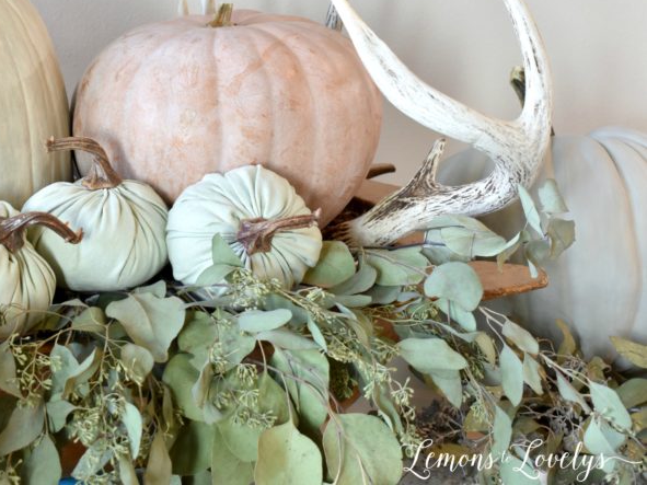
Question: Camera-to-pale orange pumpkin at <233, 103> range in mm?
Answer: 943

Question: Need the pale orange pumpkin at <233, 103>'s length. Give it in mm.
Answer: 220

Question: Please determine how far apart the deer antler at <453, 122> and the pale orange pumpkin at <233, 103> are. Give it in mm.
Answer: 156

